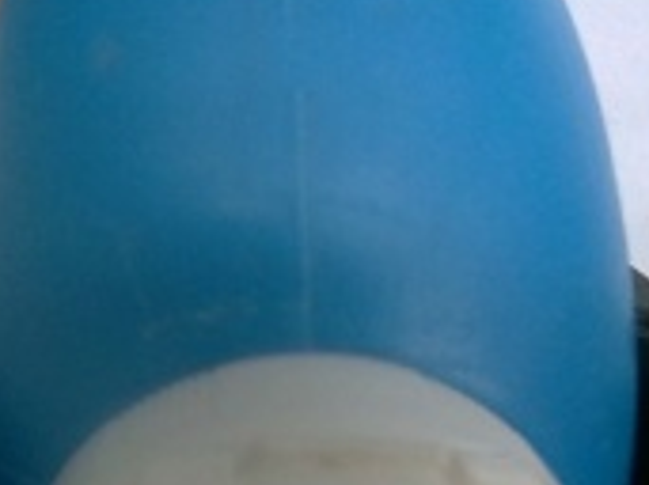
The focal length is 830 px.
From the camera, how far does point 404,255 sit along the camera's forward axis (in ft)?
0.22

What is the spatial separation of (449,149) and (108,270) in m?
0.03

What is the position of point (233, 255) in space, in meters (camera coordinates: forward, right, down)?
(0.065, -0.007, 0.001)

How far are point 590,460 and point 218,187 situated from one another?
0.04 meters

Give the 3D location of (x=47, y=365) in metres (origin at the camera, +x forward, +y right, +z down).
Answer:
(0.066, -0.023, 0.010)

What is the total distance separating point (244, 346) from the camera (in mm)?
65

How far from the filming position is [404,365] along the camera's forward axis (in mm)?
67

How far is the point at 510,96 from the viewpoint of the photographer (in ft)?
0.24

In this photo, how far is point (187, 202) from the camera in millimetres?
65

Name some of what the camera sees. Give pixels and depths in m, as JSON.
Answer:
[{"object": "bottle", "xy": [286, 142], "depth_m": 0.067}]

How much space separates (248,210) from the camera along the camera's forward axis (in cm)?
6.6

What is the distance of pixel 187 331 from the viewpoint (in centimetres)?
6.5

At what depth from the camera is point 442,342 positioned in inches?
2.71
